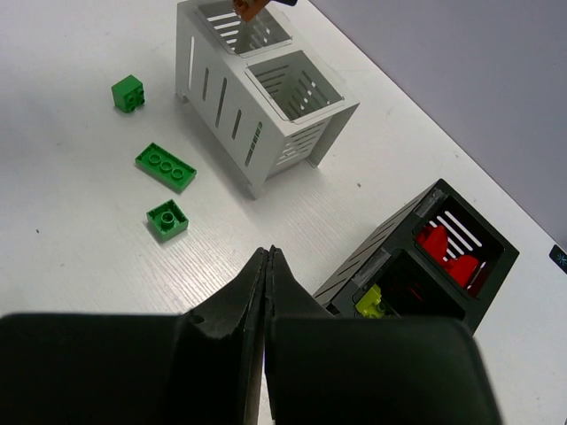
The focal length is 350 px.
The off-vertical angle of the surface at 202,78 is 2°.
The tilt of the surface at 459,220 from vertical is 2°.
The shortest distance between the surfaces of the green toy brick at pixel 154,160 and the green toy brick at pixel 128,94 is 5.7 cm.
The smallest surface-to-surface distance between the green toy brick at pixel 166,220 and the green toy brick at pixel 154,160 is 1.9 cm.
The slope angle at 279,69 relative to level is 90°.
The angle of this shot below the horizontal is 60°.
